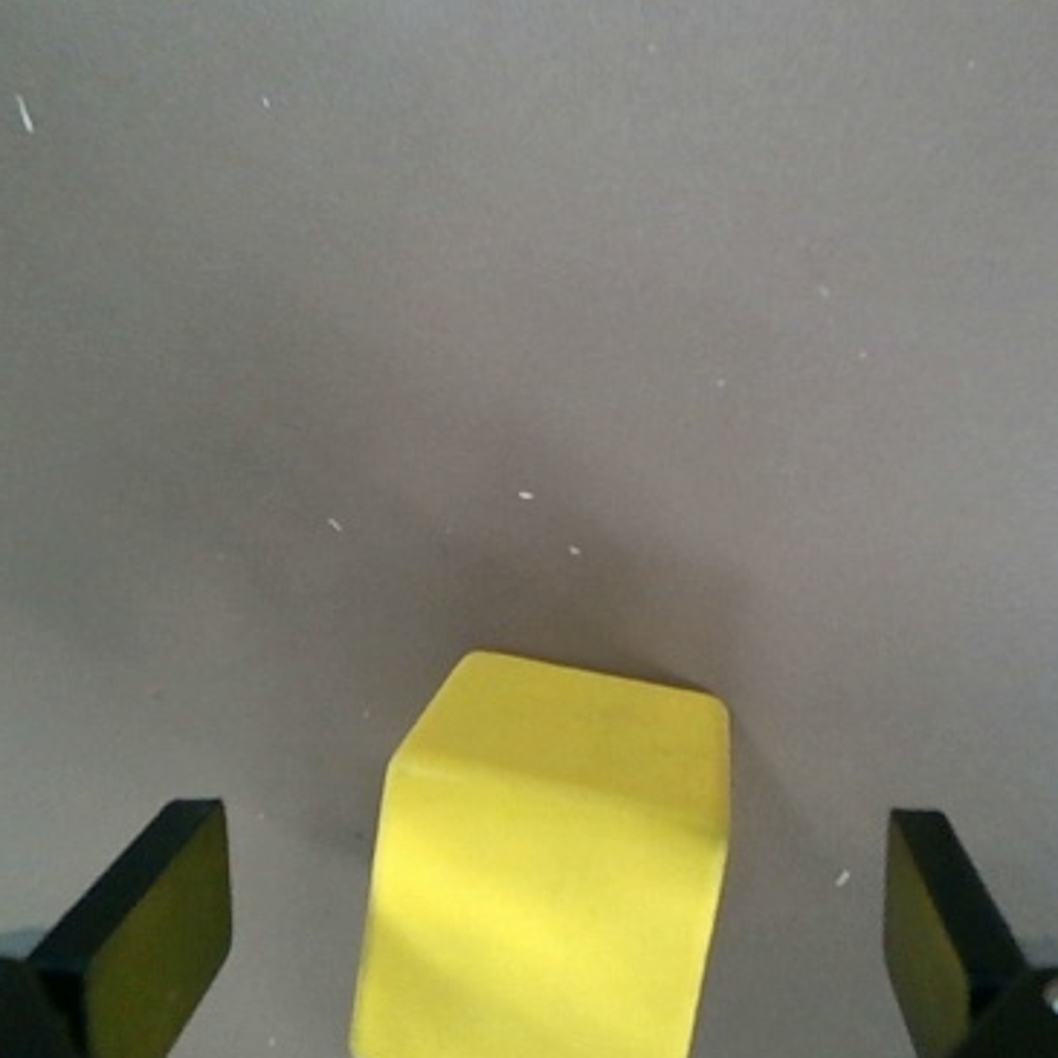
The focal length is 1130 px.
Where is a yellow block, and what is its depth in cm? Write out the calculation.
Location: (549, 905)
Edge pixels: (374, 849), (715, 918)
Size in pixels = sqrt((715 - 374)^2 + (918 - 849)^2) = 348 px
Physical size ≈ 4.7 cm
Depth = focal length * physical size / size in pixels = 1130 * 4.7 / 348 = 15.3 cm
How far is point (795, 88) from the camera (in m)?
0.185
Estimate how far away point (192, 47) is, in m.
0.190
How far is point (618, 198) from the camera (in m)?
0.189
